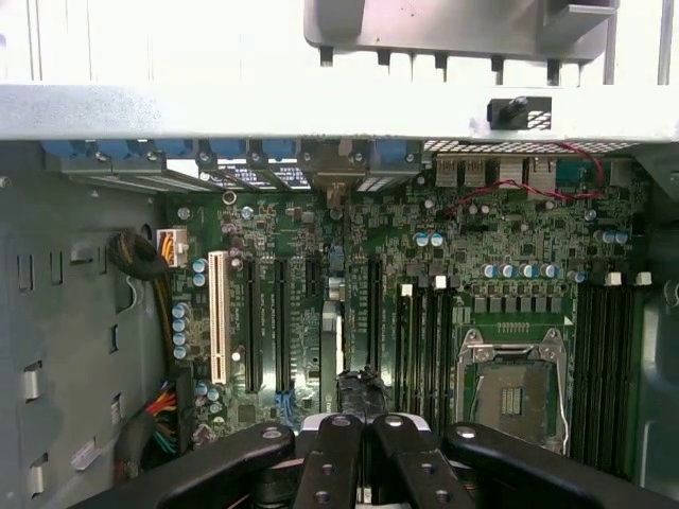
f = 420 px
### At what distance from the camera does the spot at pixel (550, 180) appear? Answer in cm. Return JSON.
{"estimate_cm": 24.7}

### Tell me the distance from the camera to the spot at pixel (587, 25). Answer in cm. Return JSON.
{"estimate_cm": 26.4}

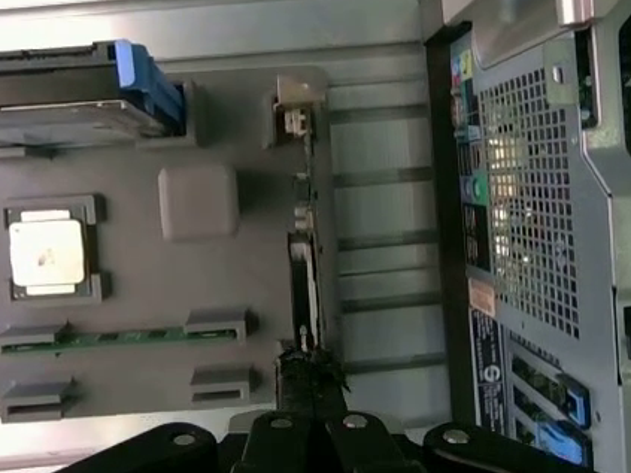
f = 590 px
### At what distance from the camera does the spot at pixel (145, 199) appear? Answer in cm. Return JSON.
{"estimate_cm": 35.1}

### Tell me the distance from the camera to the spot at pixel (613, 211). Answer in cm. Return JSON.
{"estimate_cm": 20.9}

